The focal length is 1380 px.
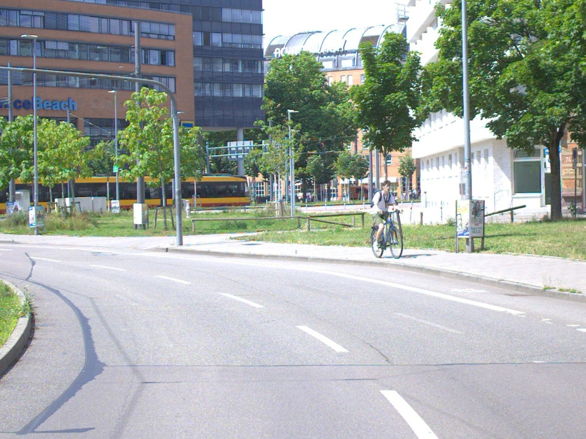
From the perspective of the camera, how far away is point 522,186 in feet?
224

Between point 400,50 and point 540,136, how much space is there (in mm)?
10739

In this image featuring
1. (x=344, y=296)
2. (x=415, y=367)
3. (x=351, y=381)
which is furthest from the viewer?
(x=344, y=296)

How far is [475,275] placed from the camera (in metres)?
26.6

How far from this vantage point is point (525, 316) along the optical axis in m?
19.2

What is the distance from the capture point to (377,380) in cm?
1228

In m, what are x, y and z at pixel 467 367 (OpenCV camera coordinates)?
(1.68, 1.41, 13.29)

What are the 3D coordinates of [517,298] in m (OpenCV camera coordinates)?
(3.75, 1.31, 23.05)

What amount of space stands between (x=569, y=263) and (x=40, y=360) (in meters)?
16.7

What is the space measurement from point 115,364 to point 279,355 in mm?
1820

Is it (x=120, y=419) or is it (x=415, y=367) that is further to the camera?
(x=415, y=367)

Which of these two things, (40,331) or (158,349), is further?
(40,331)

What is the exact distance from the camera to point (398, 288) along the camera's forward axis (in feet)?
81.7

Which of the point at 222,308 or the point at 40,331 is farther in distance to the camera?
the point at 222,308

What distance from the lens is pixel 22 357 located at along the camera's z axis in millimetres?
13123

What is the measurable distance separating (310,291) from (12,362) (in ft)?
39.5

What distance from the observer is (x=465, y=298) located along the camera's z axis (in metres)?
22.9

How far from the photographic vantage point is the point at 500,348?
15.0 m

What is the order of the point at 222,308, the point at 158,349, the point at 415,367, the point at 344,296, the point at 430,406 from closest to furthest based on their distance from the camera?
1. the point at 430,406
2. the point at 415,367
3. the point at 158,349
4. the point at 222,308
5. the point at 344,296

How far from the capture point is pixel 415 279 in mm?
27192

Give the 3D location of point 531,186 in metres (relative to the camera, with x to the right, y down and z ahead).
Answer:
(12.39, -1.72, 71.82)

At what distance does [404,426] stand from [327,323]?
337 inches

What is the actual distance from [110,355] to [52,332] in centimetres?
252
